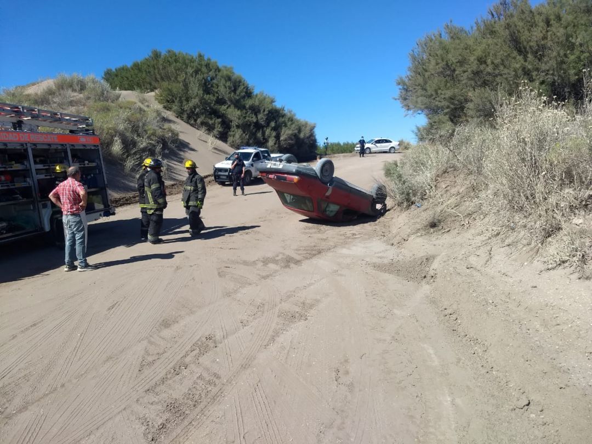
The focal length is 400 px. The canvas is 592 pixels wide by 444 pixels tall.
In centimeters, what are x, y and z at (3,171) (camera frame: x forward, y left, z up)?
(784, 576, 99)

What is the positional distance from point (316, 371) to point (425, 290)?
2587 millimetres

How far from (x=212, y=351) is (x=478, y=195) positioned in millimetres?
5669

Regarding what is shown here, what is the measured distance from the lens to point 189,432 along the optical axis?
3.13 meters

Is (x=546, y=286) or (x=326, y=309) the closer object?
(x=546, y=286)

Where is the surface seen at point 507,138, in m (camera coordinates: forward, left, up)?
(6.20, -3.29, 1.30)

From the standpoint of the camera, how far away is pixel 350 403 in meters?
3.42

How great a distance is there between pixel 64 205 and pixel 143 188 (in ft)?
8.04

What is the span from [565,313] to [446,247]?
2.93 metres

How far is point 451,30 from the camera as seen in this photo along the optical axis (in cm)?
1808

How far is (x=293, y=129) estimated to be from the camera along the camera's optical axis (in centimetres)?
3875

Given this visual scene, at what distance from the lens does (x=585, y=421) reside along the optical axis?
2.93 meters

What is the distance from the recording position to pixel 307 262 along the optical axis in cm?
741

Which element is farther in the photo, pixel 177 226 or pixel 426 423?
pixel 177 226

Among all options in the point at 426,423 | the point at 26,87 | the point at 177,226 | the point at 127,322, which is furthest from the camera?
the point at 26,87

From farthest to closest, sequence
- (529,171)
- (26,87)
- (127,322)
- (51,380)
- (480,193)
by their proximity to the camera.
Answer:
(26,87)
(480,193)
(529,171)
(127,322)
(51,380)

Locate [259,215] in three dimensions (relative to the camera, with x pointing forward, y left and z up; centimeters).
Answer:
(1227, 112, 19)

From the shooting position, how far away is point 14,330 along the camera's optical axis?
4.72 meters

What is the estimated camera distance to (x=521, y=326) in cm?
414

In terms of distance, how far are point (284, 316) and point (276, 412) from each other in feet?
5.80

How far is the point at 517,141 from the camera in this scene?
598cm

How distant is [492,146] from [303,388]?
5.81m

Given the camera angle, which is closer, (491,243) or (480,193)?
(491,243)
